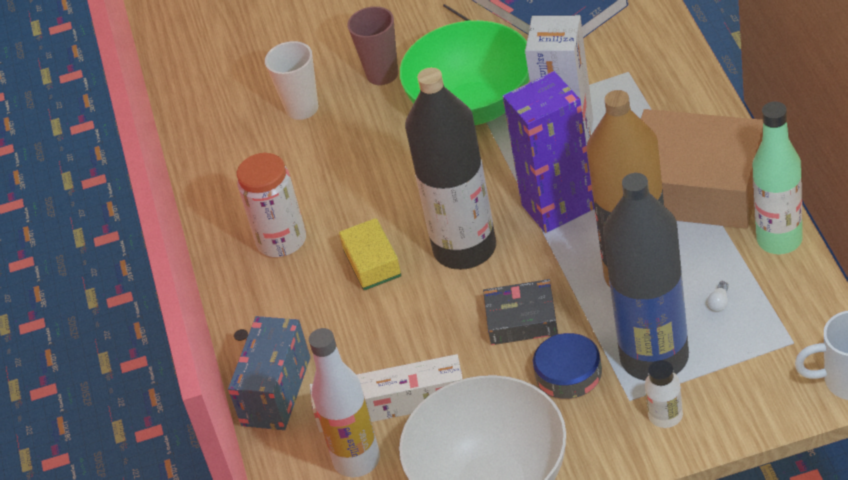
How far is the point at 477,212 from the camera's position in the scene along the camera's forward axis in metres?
2.65

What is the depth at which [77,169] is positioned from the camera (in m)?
4.07

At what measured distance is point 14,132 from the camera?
13.693 feet

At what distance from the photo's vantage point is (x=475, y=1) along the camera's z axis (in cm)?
309.2

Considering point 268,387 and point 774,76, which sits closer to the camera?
point 268,387

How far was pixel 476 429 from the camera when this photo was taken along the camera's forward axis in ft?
8.20

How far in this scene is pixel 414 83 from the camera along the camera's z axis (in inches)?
115.32

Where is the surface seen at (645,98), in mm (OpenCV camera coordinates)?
(316, -202, 2888)

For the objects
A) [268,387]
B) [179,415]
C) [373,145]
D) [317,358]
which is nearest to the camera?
[317,358]

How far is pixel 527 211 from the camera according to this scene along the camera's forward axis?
2.76m

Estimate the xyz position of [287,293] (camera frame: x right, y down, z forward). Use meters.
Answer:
(-0.184, 0.072, 2.735)

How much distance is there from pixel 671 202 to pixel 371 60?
528mm

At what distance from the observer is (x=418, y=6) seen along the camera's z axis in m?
3.11

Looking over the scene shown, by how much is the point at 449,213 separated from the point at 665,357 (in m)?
0.35

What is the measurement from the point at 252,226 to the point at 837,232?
1238 millimetres

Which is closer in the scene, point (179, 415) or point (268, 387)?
point (268, 387)

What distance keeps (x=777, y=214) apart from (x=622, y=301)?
282 millimetres
